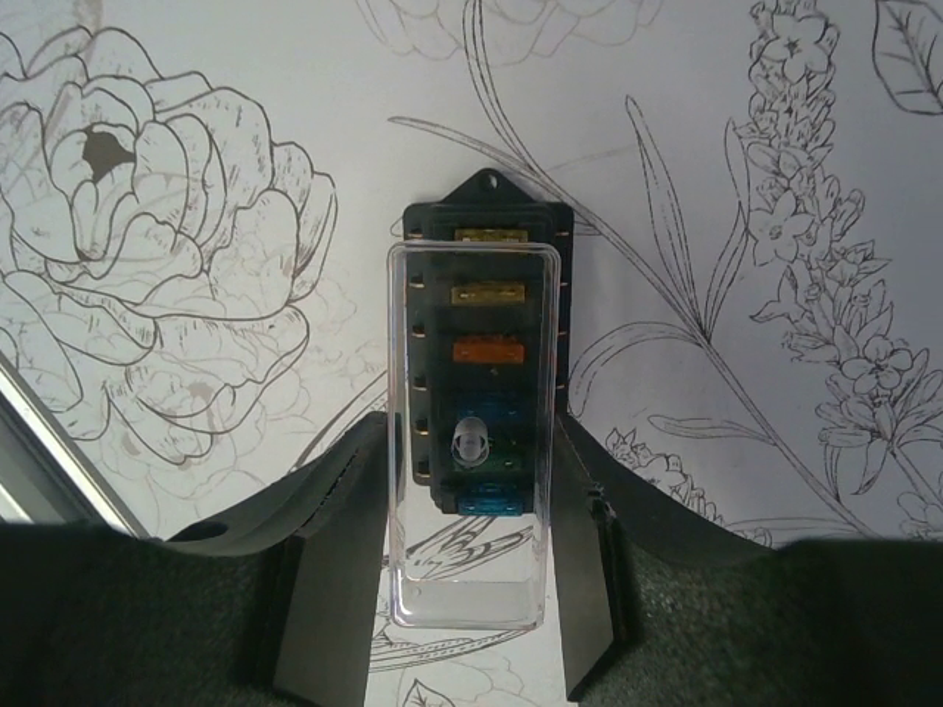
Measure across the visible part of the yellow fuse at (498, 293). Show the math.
Real size: about 1.8 cm
Edge pixels: (451, 294), (525, 293)
Size in pixels = sqrt((525 - 451)^2 + (294 - 293)^2) = 74 px
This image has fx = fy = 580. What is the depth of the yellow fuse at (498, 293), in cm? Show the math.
Depth = focal length * real size / size in pixels = 580 * 1.8 / 74 = 14.1 cm
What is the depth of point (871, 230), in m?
0.185
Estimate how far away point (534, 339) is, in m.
0.148
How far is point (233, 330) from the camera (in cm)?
19.4
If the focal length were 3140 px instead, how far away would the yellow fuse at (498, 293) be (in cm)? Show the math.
Depth = focal length * real size / size in pixels = 3140 * 1.8 / 74 = 76.4 cm
